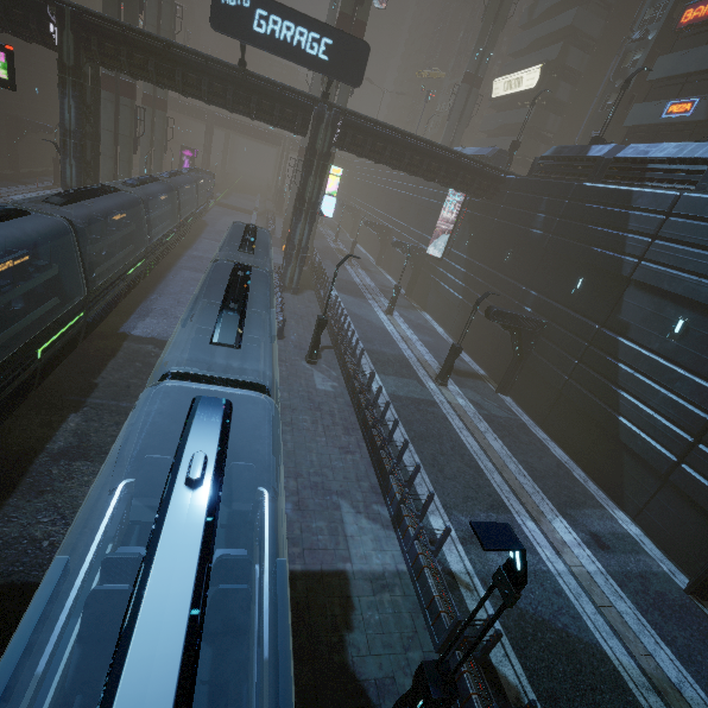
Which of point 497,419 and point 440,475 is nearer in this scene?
point 440,475

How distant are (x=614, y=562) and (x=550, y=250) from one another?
1593 centimetres

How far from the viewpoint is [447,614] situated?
851 cm

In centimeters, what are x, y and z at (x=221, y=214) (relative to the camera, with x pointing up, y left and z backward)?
(2016, 1920, -5542)

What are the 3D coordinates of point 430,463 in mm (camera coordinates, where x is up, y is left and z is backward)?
(-4248, -2950, -14574)

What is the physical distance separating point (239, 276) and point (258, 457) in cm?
590

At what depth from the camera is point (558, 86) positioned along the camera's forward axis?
43217 mm

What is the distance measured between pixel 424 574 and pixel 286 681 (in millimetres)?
6869

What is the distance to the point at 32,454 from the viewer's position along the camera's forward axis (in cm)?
1112

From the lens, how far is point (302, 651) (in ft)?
25.0

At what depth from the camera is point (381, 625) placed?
8.54 m

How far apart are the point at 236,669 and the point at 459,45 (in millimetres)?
86149

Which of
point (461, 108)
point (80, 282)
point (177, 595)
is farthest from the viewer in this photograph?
point (461, 108)

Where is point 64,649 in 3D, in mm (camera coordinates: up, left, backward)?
(-3881, 3799, -4880)

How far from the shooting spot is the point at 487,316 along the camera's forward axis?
2021cm

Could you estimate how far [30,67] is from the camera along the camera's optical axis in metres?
37.7

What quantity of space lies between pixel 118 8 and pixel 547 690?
41.5 metres

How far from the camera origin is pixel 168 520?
3.64 meters

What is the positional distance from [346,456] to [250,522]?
557cm

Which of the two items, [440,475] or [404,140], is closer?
[440,475]

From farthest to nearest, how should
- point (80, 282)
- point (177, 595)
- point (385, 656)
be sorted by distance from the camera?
1. point (80, 282)
2. point (385, 656)
3. point (177, 595)

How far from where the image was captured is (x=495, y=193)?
90.5 ft

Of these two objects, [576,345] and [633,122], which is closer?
[576,345]
